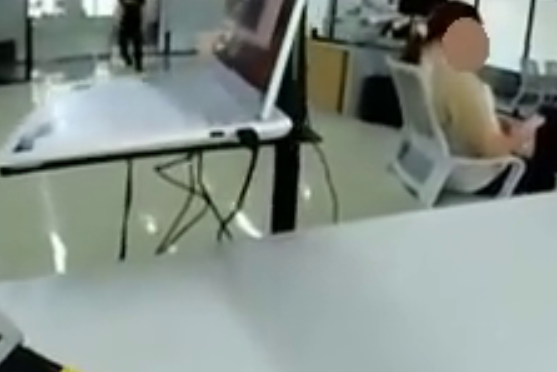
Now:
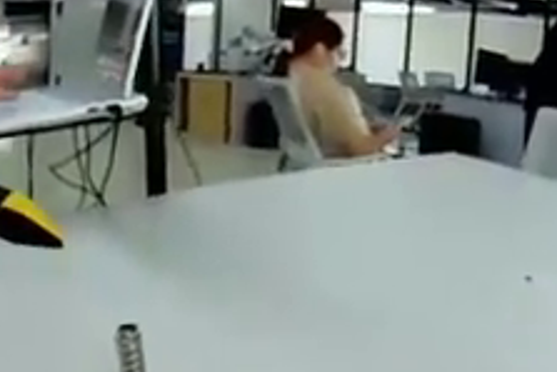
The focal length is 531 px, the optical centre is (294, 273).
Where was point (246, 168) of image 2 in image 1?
[360, 148]
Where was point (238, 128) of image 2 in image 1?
[352, 99]
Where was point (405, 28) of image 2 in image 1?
[528, 13]
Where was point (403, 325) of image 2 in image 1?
out of view
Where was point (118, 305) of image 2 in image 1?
out of view
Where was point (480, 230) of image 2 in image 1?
out of view
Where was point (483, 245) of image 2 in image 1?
out of view
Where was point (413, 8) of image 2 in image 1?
out of view
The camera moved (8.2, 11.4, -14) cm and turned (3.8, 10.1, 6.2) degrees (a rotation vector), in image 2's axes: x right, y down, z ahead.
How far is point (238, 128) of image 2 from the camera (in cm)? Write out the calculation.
In image 1: (352, 99)
Lens distortion: too large to triangulate
Estimated depth ≈ 532.5 cm
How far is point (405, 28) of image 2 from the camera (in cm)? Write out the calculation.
In image 1: (528, 13)
Lens distortion: too large to triangulate
Estimated depth ≈ 582.7 cm
